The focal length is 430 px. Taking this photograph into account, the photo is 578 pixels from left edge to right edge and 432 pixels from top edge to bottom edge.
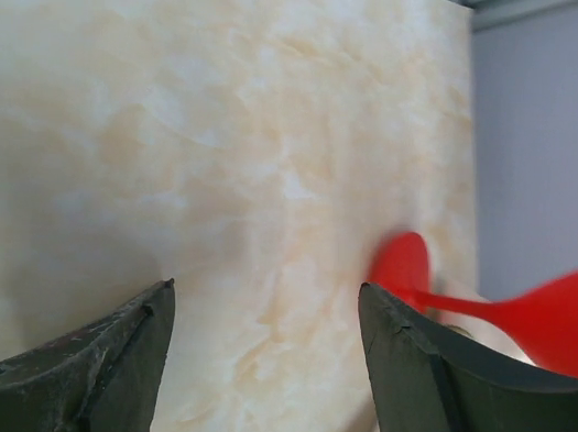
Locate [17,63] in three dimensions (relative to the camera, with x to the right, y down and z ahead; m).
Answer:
(-0.073, -0.041, 0.113)

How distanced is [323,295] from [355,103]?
0.322ft

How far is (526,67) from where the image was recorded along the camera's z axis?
1.163 feet

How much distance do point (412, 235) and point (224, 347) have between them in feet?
0.480

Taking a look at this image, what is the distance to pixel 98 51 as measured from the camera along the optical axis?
0.129m

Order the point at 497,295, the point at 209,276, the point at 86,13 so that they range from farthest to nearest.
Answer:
the point at 497,295 > the point at 209,276 > the point at 86,13

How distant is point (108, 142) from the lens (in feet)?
0.431

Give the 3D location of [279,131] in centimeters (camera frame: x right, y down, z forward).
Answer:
(-0.4, -3.6, 18.4)

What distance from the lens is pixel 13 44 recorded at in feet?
0.369

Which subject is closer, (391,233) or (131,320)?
(131,320)

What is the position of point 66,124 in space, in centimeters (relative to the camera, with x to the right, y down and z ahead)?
(-6.4, -2.6, 12.3)

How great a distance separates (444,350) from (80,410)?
7.1 cm

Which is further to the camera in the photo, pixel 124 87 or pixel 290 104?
pixel 290 104

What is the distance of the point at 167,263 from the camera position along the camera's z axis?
14.8cm

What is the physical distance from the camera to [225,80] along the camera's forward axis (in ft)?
0.534

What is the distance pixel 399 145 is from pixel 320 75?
7.6 centimetres

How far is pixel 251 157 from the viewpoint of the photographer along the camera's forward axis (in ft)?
0.569

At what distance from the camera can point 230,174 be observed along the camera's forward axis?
166mm

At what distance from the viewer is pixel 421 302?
0.847 ft

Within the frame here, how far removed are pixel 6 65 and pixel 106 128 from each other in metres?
0.030

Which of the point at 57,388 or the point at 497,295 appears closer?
the point at 57,388

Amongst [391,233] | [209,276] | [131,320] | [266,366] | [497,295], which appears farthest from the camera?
[497,295]

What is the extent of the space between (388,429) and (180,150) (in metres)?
0.109
